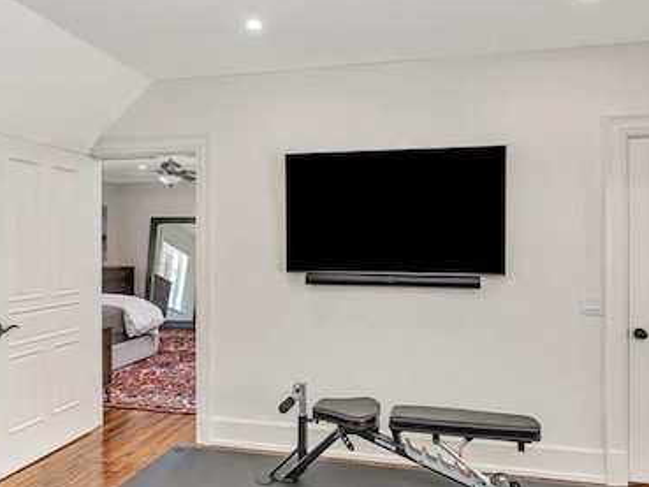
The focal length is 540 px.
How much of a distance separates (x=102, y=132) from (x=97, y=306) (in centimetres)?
130

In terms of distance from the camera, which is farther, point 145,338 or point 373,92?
point 145,338

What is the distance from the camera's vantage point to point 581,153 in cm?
326

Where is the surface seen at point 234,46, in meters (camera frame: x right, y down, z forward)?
(-0.53, -1.15, 3.28)

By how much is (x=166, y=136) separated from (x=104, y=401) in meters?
2.53

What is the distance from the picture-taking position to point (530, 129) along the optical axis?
10.9 feet

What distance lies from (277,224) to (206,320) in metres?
0.84

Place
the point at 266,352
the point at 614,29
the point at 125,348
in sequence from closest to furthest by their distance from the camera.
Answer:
1. the point at 614,29
2. the point at 266,352
3. the point at 125,348

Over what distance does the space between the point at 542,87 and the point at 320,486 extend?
8.83 feet

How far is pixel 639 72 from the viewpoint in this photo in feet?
10.5

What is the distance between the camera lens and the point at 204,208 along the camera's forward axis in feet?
12.4

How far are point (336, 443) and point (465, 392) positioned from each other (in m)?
0.93

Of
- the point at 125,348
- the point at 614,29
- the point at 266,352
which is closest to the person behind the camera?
the point at 614,29

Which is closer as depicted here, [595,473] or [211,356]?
[595,473]

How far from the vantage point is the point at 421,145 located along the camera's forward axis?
11.4 ft

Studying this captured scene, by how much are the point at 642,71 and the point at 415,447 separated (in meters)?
2.54

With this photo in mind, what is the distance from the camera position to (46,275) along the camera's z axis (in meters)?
3.57

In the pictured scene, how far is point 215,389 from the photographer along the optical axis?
375 centimetres

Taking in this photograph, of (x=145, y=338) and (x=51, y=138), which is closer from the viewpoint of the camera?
(x=51, y=138)

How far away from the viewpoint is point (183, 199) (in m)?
8.87

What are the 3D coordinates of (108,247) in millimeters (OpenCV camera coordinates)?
(-3569, 78, 8929)

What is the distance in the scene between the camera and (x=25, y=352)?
3378mm

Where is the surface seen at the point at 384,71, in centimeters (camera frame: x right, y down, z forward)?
(38, -109, 355)
